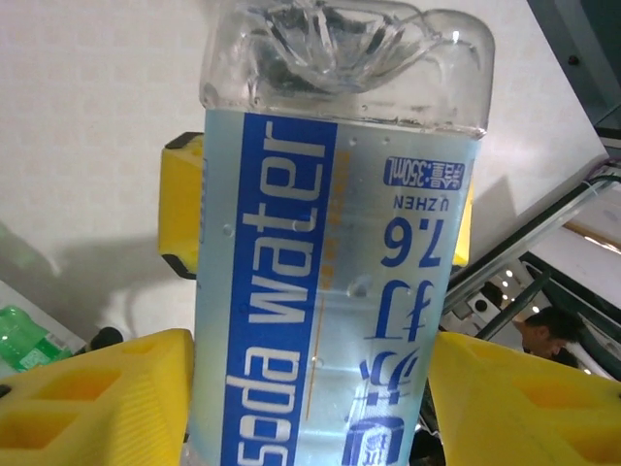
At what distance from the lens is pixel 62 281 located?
0.70 meters

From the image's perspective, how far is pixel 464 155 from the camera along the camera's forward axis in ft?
0.23

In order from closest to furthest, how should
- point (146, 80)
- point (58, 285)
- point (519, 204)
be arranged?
1. point (146, 80)
2. point (58, 285)
3. point (519, 204)

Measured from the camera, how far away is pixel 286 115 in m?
0.07

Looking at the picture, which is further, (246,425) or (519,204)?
(519,204)

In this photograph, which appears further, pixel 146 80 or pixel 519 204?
pixel 519 204

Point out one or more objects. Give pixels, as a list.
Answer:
- soda water bottle (320,272)

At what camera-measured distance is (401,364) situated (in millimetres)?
77

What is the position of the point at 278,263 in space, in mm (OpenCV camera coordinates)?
(-6, 6, 70)

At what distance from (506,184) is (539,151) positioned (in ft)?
0.27

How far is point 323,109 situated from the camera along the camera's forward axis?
0.07 m

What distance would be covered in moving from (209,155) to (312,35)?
2.8cm

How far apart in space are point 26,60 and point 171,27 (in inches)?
8.90

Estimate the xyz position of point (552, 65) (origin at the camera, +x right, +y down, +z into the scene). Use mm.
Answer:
(432, -294, 667)

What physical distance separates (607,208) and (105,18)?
1050mm

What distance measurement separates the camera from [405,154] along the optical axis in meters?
0.06

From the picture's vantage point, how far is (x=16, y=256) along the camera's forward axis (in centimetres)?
67.3

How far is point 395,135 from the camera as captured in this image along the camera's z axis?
0.207 feet
